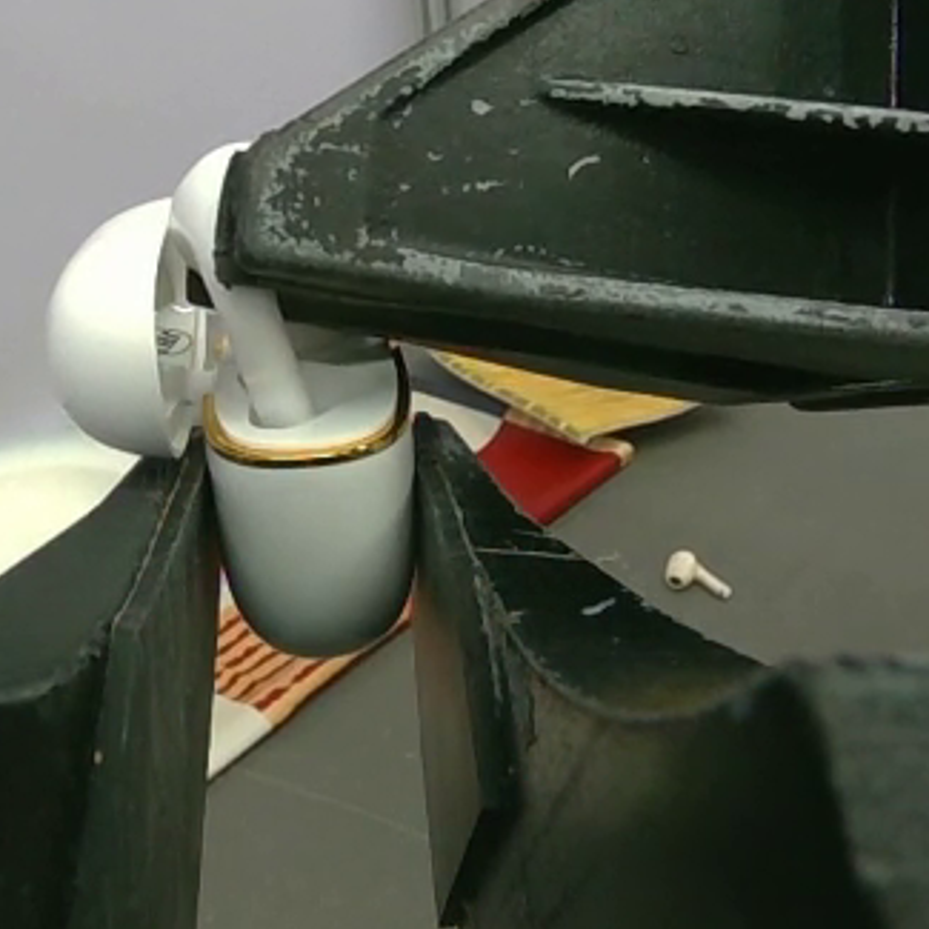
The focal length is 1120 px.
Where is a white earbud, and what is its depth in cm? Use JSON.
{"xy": [304, 407], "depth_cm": 11.5}
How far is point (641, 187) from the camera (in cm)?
11.8
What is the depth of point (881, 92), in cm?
12.7
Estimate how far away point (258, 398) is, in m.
0.12
